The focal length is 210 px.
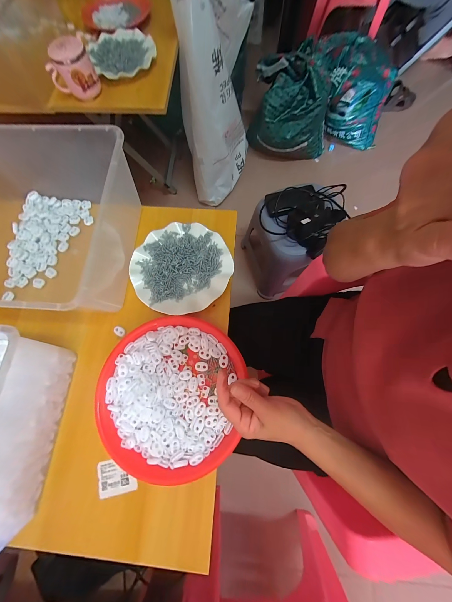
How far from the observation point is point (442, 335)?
18.2cm

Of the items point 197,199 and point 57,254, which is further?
point 197,199

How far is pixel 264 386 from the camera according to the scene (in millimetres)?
290

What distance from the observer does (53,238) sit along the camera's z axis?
0.432 m

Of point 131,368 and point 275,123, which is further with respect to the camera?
point 275,123

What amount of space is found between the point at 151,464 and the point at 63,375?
0.200 m

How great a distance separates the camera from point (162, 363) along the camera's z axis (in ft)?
1.201

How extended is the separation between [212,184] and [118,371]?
0.834 metres

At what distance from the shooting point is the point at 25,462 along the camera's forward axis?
0.298 m

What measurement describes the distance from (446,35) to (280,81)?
815mm

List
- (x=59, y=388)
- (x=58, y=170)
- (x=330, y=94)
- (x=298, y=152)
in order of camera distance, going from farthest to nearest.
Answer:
(x=298, y=152)
(x=330, y=94)
(x=58, y=170)
(x=59, y=388)

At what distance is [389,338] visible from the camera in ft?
0.767

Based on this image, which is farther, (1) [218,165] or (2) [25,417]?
(1) [218,165]

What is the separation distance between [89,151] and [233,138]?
64.4 centimetres

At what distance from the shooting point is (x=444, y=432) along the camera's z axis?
193mm

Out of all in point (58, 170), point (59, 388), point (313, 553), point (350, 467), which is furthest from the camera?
point (313, 553)

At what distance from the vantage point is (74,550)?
306 millimetres

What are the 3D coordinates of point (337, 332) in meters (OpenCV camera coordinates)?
(0.199, 0.057, 0.381)

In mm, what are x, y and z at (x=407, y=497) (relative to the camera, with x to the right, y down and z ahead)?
(212, 229, 248)

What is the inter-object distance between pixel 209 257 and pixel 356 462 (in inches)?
14.74

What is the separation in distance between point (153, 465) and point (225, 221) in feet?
1.540

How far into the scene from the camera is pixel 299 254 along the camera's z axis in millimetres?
636

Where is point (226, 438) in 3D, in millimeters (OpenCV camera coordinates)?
(1, 209, 325)
